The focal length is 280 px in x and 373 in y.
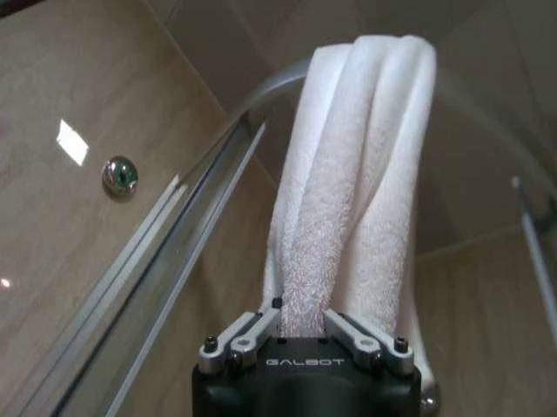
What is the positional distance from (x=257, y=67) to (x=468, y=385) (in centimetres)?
101.1

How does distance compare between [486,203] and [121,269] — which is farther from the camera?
[486,203]

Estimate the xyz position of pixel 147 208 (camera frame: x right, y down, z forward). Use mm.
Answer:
(-403, -13, 858)

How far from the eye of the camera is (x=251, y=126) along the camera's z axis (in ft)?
2.173

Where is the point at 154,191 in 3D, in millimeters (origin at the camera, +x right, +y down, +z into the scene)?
(-395, -55, 888)

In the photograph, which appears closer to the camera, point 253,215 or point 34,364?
point 34,364

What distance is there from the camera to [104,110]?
0.850 metres

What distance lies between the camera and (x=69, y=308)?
0.667 metres

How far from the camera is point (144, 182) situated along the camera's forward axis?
87.5cm

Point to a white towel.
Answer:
(348,174)

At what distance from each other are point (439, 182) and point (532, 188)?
1.506ft

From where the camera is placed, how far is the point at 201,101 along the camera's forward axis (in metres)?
1.113

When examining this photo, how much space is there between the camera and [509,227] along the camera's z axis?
93.3cm

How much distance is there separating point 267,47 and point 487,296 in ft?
3.094

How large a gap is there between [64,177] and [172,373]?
48.6cm

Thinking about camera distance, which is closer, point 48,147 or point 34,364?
point 34,364

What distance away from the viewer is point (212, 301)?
931 mm

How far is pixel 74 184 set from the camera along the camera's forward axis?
0.744 meters
